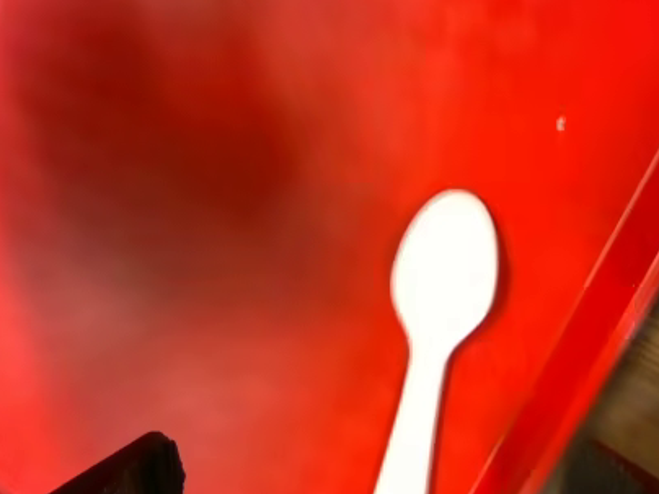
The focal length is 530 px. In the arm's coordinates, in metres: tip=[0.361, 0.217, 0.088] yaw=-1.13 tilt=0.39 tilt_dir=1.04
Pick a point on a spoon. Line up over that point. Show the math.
Spoon: pixel (444, 269)
Going straight down, the gripper lands at: (427, 342)
Error right in the picture ≈ 0.005 m
Error up in the picture ≈ 0.025 m
Picture right, in the arm's axes = (cos(yaw), sin(yaw)) = (cos(-1.13), sin(-1.13)) = (0.427, -0.904)
Picture up, in the arm's axes = (-sin(yaw), cos(yaw)) = (0.904, 0.427)
Move = error right × picture right + error up × picture up = 0.005 × (0.427, -0.904) + 0.025 × (0.904, 0.427) = (0.025, 0.006) m
New position = tip + move = (0.361, 0.217) + (0.025, 0.006) = (0.386, 0.223) m
Distance to move = √(0.025² + 0.006²) = 0.026 m
Lined up already (within 0.02 m)? 0.026 ≥ 0.02, so no
